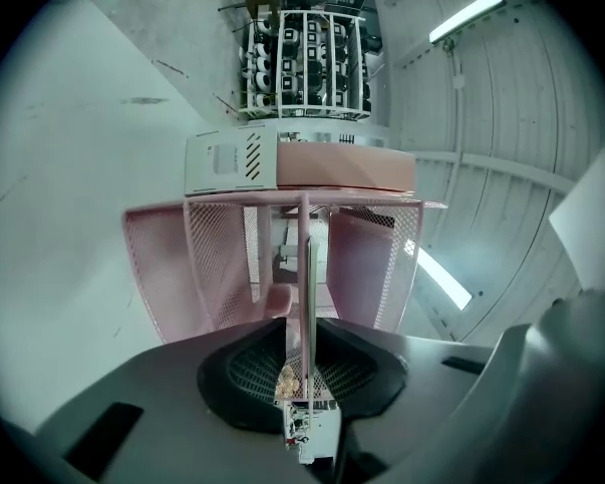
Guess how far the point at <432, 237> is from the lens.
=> Somewhere near 1.80 metres.
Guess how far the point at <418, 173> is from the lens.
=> Somewhere near 2.01 metres.
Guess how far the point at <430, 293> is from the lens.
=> Somewhere near 1.76 metres.
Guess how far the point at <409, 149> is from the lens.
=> Somewhere near 2.11 metres.
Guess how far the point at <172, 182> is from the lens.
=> Somewhere near 0.14 metres.
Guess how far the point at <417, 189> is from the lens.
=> Somewhere near 2.08 metres.
